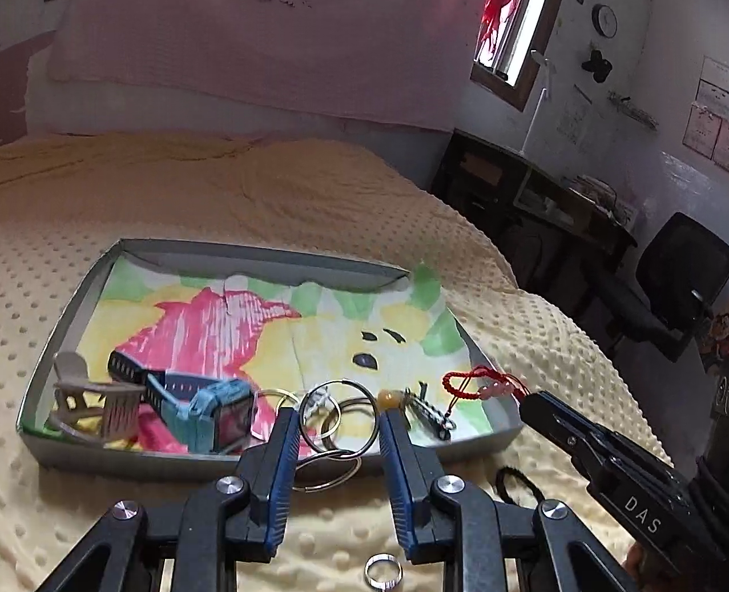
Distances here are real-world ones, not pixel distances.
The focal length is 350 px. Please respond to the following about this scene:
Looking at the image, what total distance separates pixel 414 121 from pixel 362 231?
0.70 m

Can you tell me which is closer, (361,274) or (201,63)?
(361,274)

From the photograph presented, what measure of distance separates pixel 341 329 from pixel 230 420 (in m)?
0.17

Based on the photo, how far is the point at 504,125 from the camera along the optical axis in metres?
1.23

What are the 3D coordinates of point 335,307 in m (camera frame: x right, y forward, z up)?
(-0.029, 0.353, -0.012)

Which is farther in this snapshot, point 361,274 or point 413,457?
point 361,274

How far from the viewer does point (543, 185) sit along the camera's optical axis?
98.8cm

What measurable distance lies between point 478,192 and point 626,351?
111.9cm

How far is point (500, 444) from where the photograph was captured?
236mm

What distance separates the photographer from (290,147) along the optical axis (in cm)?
85.4

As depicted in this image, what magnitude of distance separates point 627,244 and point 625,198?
1.368 feet

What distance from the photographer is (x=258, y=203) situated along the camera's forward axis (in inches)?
26.55

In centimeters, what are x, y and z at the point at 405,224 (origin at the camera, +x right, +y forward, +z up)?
(7.4, 61.9, 12.8)

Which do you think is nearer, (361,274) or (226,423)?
(226,423)

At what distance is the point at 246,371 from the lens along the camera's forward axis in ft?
0.80

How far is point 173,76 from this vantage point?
2.385ft

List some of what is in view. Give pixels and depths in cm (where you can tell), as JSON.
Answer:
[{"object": "grey tray", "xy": [76, 303], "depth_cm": 20.4}, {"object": "linked metal rings", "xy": [338, 418]}, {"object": "black hair tie", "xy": [515, 489]}, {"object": "blue watch", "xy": [196, 406], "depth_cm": 15.4}, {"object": "small dark clip", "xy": [427, 409], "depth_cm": 25.8}, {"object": "amber bead", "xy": [389, 399]}]

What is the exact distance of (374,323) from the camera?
1.163ft
